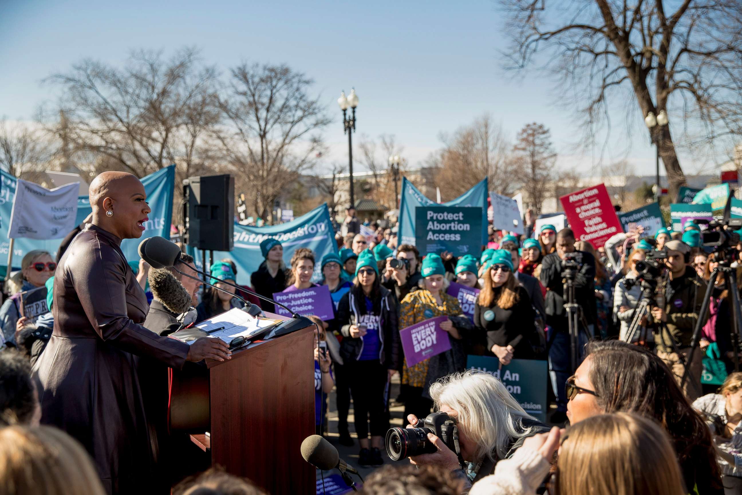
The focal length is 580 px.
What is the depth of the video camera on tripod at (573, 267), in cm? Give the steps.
Edges: (572, 252), (572, 280)
Real span ≈ 30.3 cm
Apparent span = 280 - 252 = 28 px
Distance from the camera = focal length · real span / apparent span = 580 · 30.3 / 28 = 627.6 cm
